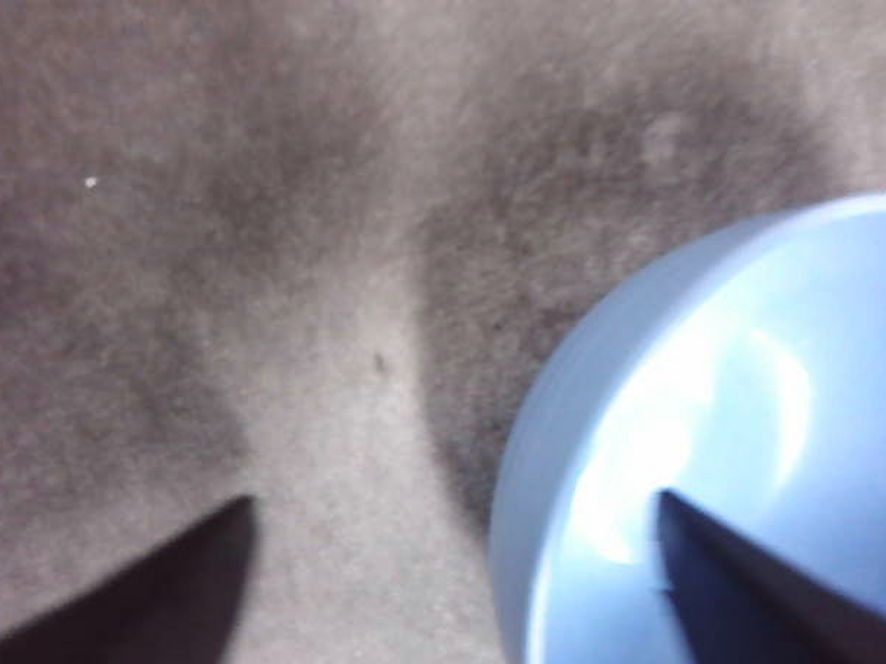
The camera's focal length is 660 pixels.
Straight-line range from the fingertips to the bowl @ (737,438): 8.2cm.
